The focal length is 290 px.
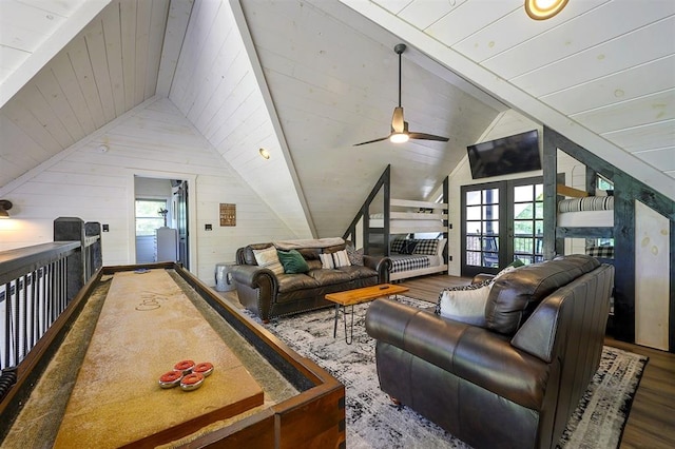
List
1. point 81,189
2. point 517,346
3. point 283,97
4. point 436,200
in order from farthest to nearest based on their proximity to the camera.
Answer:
point 436,200
point 81,189
point 283,97
point 517,346

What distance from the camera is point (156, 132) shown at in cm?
423

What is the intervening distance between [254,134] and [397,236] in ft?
13.8

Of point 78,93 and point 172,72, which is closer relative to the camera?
point 78,93

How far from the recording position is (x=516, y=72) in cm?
202

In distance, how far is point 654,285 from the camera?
97.7 inches

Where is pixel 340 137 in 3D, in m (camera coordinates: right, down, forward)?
(0.04, -1.17, 3.87)

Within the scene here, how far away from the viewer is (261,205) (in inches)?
207

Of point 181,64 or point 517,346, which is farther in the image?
point 181,64

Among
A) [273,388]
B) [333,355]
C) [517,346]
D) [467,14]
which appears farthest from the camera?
[333,355]

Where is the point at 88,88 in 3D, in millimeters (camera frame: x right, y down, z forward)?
(-2294, -1256, 2639)

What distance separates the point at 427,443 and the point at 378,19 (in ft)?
8.56

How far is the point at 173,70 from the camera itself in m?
3.56

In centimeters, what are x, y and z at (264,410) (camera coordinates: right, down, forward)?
(-12, 30, 47)

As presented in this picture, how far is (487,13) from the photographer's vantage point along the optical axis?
170 cm

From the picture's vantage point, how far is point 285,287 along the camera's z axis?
328 centimetres

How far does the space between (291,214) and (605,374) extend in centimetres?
431

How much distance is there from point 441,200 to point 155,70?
556cm

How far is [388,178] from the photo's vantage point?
16.2 ft

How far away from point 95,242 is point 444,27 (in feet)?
10.8

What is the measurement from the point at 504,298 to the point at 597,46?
5.28 feet

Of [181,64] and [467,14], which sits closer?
[467,14]

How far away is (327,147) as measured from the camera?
3.92m
